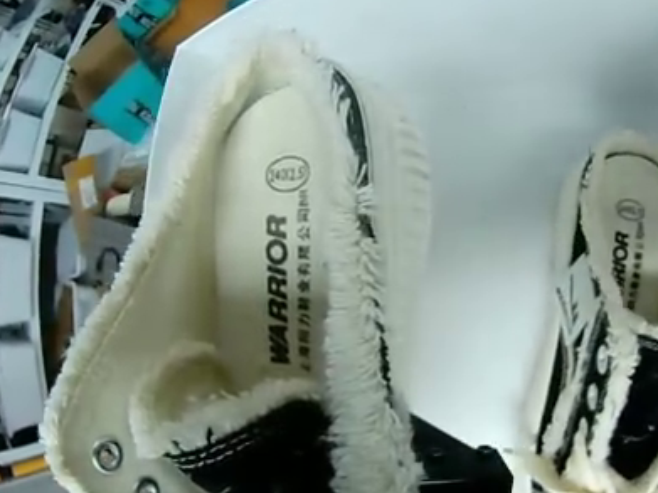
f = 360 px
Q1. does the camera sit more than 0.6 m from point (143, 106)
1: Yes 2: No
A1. 1

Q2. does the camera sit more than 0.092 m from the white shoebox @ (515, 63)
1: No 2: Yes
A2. 2

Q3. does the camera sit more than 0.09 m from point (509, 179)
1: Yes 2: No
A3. 1

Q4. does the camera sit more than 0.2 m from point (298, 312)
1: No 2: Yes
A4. 1

